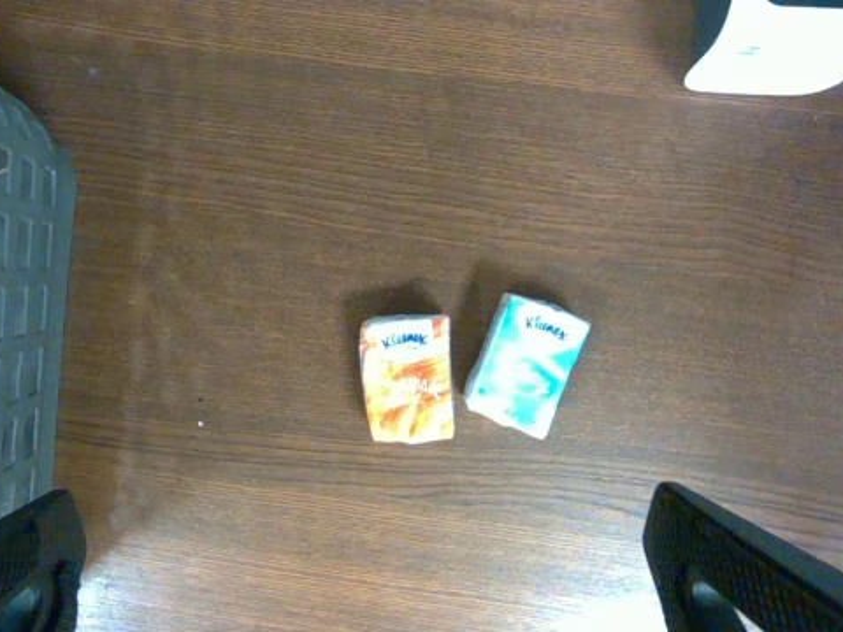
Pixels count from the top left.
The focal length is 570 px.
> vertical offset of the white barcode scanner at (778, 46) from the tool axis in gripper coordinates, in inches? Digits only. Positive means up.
2.7
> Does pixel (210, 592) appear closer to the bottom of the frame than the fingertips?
Yes
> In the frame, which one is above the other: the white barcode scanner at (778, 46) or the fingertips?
The white barcode scanner at (778, 46)
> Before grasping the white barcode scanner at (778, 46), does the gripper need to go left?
No
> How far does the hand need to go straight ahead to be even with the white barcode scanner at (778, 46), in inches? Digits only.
10.5
